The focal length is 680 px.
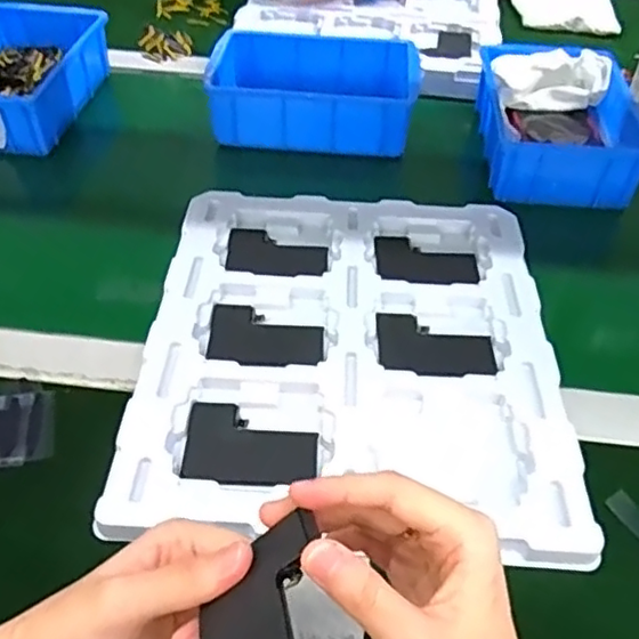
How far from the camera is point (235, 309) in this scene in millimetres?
494

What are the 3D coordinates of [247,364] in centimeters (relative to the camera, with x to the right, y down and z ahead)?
(-4.8, 3.0, 45.2)

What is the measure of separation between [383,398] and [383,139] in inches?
12.09

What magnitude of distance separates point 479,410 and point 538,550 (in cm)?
9.6

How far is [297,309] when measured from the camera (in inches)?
19.59

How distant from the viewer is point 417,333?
1.595 ft

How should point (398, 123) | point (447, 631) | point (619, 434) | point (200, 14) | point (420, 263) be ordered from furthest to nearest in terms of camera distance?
point (200, 14) → point (398, 123) → point (420, 263) → point (619, 434) → point (447, 631)

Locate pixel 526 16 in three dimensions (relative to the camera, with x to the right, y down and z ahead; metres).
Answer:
(0.271, -0.397, 0.897)

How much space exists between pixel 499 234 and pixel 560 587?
290mm

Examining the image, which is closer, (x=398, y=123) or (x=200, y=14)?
(x=398, y=123)

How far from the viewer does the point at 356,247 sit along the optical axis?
1.777 ft

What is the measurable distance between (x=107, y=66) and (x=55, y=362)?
0.428 metres

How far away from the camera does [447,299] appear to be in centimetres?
51.0

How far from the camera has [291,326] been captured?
487 mm

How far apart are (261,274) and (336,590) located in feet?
1.030

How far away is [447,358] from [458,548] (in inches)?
8.73

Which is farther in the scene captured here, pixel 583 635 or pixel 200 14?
pixel 200 14

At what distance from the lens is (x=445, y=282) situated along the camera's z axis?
0.522m

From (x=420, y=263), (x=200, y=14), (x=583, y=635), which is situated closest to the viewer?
(x=583, y=635)

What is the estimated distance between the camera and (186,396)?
0.430 metres

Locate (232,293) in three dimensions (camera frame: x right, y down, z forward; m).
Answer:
(-0.064, -0.019, 0.501)

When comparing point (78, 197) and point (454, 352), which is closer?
point (454, 352)

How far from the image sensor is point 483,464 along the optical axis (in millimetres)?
406
